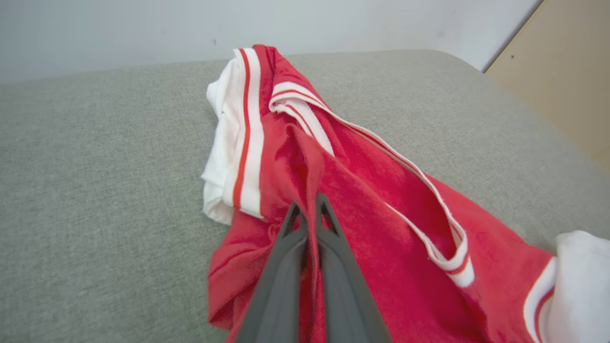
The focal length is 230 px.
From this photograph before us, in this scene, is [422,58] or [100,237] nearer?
[100,237]

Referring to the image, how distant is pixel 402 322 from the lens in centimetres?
11.2

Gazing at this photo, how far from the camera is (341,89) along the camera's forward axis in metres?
0.260

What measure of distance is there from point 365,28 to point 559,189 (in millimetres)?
554

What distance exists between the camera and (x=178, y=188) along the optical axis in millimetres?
148

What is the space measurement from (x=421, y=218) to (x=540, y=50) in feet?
4.229

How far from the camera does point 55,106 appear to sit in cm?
18.2

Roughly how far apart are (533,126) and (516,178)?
17.2cm

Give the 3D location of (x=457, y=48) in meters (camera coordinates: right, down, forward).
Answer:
(0.589, -0.438, 0.879)

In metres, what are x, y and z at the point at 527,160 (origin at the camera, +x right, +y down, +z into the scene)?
(0.241, -0.003, 0.244)

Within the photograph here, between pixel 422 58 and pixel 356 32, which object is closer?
pixel 422 58

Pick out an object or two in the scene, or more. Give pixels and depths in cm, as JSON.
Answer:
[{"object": "garment", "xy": [381, 228], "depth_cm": 11.9}]

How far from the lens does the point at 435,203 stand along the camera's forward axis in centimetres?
14.8

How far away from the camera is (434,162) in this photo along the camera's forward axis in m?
0.203

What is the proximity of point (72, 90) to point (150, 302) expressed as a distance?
0.208 metres

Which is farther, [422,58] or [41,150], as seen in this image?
[422,58]

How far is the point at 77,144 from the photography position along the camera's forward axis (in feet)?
0.521

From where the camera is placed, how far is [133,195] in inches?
5.52
